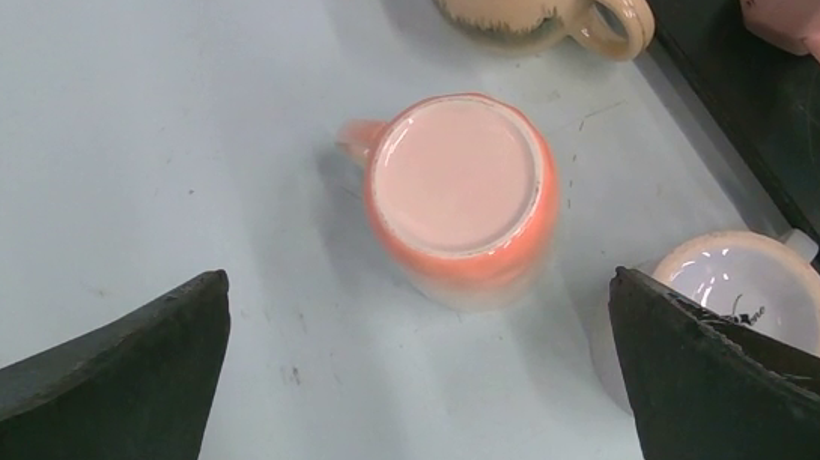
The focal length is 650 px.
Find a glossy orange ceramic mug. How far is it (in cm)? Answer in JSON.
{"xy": [459, 164], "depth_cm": 26.8}
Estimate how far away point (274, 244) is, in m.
0.37
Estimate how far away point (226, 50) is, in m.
0.41
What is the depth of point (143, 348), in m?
0.10
